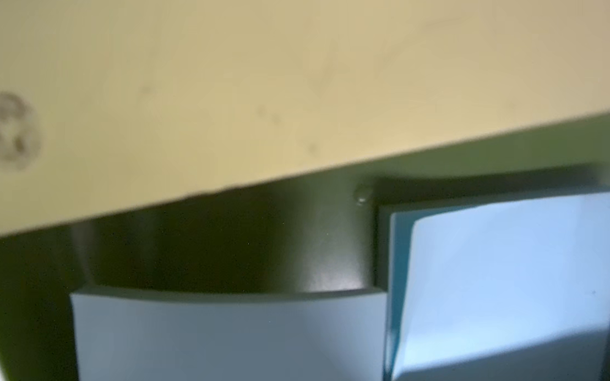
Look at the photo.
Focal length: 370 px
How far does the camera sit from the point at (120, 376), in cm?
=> 6.6 cm
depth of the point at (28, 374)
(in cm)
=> 6.8 cm
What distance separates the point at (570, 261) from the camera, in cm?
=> 13.3 cm
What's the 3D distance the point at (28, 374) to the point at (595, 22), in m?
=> 0.115 m
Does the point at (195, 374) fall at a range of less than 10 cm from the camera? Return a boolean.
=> true
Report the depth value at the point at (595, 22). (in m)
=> 0.062 m
